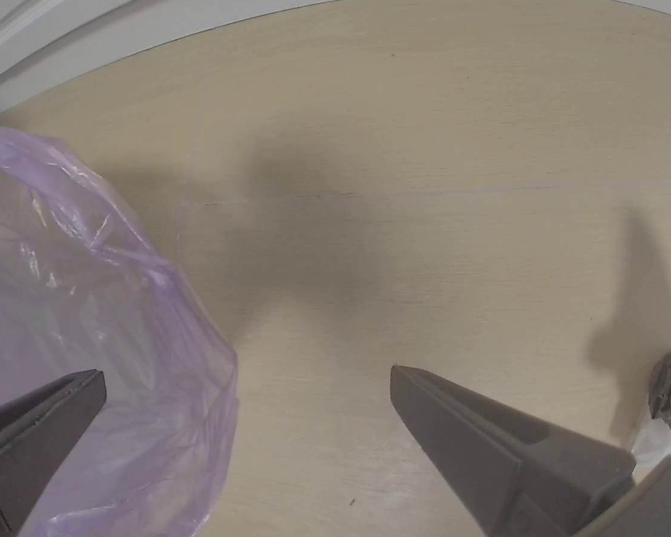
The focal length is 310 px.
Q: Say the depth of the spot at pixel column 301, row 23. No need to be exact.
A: 30 centimetres, roughly.
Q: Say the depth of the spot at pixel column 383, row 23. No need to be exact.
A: 28 centimetres, roughly.
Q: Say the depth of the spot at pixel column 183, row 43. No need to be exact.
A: 31 centimetres, roughly.
